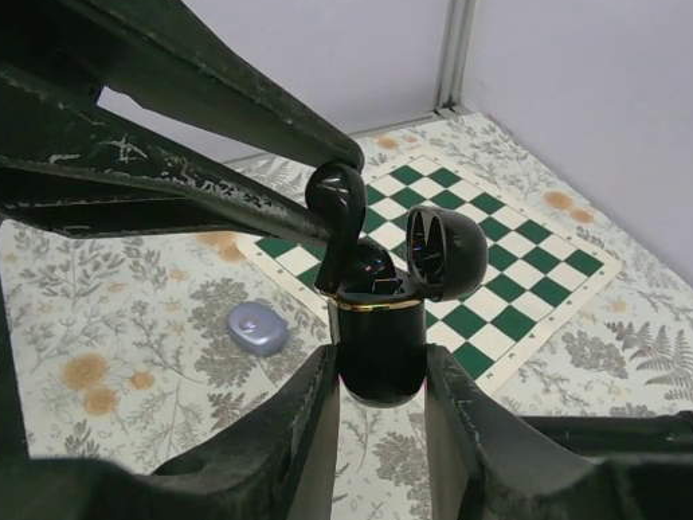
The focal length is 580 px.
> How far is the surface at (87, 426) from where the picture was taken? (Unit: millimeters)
511
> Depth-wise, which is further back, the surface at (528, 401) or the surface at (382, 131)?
surface at (382, 131)
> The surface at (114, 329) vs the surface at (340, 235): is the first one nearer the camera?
no
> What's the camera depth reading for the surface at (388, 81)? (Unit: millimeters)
942
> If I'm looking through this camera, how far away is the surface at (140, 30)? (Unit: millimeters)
118
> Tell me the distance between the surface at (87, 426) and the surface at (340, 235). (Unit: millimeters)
458
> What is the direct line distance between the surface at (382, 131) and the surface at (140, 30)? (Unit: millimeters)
793
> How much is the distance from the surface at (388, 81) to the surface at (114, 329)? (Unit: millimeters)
583
